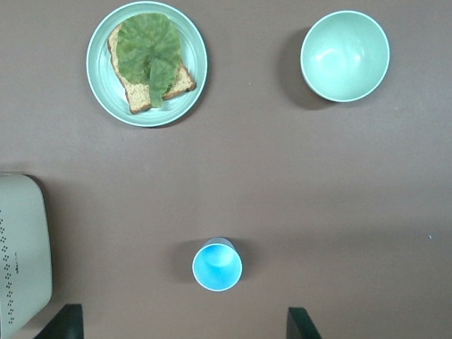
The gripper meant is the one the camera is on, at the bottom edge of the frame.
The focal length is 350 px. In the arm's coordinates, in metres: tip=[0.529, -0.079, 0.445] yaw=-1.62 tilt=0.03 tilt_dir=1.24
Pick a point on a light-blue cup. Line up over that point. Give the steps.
Light-blue cup: pixel (217, 263)
Spot straight below the gripper: (209, 210)
Error right in the image ≈ 0.014 m
Error up in the image ≈ -0.091 m
Image right, in the arm's axes = (cos(yaw), sin(yaw)) = (cos(-1.62), sin(-1.62)) = (-0.049, -0.999)
Image up, in the arm's axes = (-sin(yaw), cos(yaw)) = (0.999, -0.049)
Move = error right × image right + error up × image up = 0.014 × (-0.049, -0.999) + (-0.091) × (0.999, -0.049) = (-0.092, -0.010) m
Goal = tip + move = (0.529, -0.079) + (-0.092, -0.010) = (0.437, -0.089) m
Length of the move = √((-0.092)² + (-0.010)²) = 0.093 m
Already lined up (within 0.02 m)? 0.093 ≥ 0.02, so no
